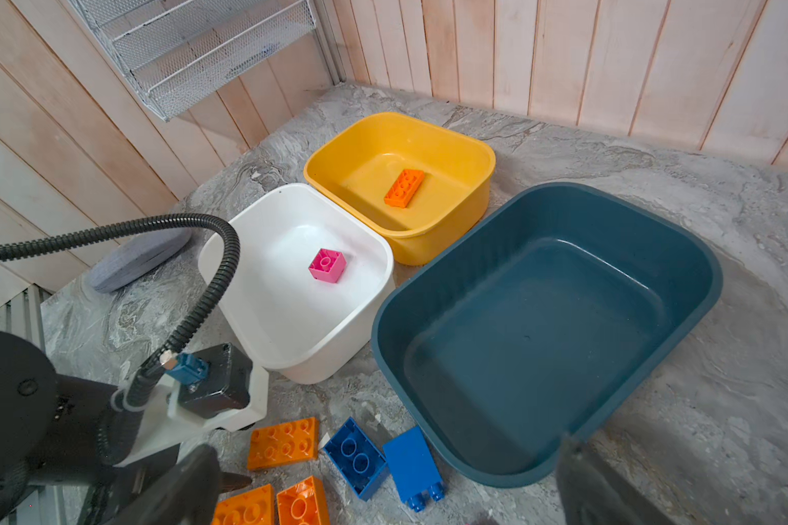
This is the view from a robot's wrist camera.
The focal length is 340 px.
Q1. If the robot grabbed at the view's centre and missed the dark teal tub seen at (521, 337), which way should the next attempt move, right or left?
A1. Right

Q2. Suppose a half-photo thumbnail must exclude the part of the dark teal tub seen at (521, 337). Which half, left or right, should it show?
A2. Left

